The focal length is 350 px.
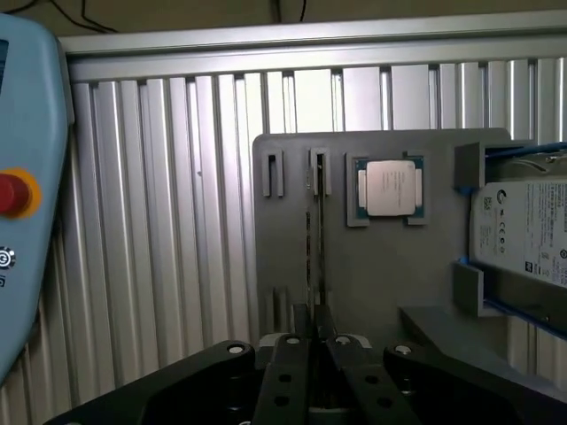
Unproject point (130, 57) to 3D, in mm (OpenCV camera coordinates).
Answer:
(-126, -131, 285)

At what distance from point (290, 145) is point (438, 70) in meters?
0.14

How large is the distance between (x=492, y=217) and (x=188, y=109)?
0.25m

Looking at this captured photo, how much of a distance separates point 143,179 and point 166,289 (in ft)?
0.31

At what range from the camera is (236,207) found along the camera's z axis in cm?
29.2

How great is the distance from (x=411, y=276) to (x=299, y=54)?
0.20 m

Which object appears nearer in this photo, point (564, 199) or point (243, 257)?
point (564, 199)

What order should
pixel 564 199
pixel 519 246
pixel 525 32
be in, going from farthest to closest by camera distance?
pixel 525 32, pixel 519 246, pixel 564 199

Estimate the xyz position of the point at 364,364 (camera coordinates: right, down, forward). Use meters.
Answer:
(0.022, 0.040, 0.093)

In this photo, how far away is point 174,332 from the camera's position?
0.984ft

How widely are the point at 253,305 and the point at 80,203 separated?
0.17 metres

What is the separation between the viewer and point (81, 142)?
289mm

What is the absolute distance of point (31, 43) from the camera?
0.806 ft

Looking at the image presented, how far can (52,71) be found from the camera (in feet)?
0.82

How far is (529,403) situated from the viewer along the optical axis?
2.98 inches

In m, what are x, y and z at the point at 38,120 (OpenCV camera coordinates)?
(-0.176, -0.069, 0.249)

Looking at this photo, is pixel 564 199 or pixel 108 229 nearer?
pixel 564 199

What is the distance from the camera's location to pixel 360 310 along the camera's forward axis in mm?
287

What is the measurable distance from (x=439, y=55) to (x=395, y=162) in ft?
0.33

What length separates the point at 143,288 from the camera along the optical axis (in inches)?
11.68

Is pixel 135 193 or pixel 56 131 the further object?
pixel 135 193

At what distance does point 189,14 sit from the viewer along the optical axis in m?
1.11

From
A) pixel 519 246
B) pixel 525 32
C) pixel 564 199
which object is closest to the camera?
pixel 564 199
